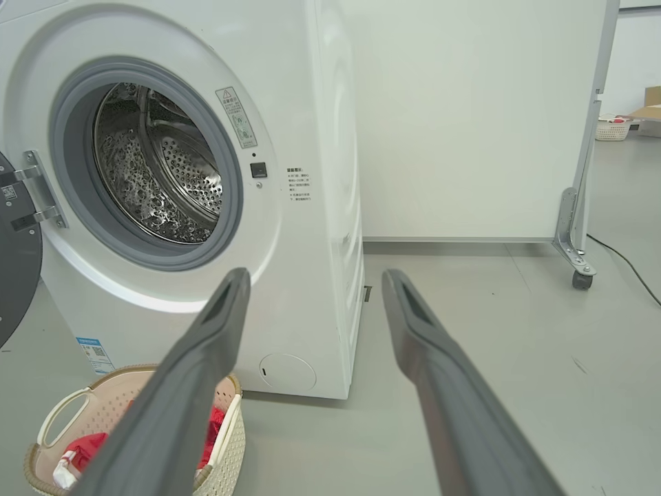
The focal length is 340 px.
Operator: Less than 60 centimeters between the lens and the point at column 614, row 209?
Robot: No
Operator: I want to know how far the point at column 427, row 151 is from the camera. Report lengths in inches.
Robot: 40.3 inches.
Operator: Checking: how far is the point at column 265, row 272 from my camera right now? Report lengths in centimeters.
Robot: It's roughly 52.8 centimeters from the lens.
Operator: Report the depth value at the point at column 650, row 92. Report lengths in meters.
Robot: Close to 2.702 meters.
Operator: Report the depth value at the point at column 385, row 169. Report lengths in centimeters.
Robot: The point at column 385, row 169 sits about 105.8 centimeters away.
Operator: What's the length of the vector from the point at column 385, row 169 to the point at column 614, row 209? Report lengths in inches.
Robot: About 41.1 inches apart.
